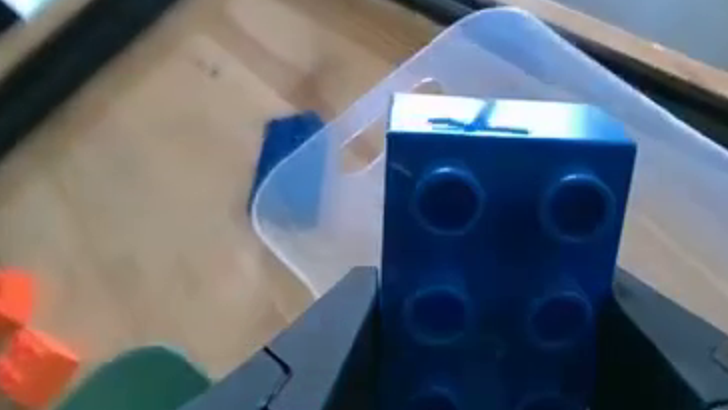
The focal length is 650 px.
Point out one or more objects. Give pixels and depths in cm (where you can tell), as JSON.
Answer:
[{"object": "blue brick", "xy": [505, 309], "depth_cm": 8.8}, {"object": "clear bin", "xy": [721, 251]}]

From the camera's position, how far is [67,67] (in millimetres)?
541

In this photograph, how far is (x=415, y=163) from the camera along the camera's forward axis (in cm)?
8.3

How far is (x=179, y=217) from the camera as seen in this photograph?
408mm

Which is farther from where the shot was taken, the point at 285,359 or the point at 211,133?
the point at 211,133

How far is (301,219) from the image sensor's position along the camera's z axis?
28.4 centimetres

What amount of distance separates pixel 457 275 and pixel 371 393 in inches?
0.79

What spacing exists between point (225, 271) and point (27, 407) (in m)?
0.129

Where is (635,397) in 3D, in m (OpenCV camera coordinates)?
(0.031, 0.022, 0.073)

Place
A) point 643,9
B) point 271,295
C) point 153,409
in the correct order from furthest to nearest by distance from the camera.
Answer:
point 643,9
point 271,295
point 153,409

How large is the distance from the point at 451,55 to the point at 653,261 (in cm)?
12.3

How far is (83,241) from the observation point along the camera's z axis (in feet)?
1.427

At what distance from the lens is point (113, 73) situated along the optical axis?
533 mm

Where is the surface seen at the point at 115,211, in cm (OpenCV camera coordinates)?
(-16.2, 0.3, 43.7)

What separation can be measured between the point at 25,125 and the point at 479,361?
536 mm

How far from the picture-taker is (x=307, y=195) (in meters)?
0.281

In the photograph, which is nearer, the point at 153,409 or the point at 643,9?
the point at 153,409

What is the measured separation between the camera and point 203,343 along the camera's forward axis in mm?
348
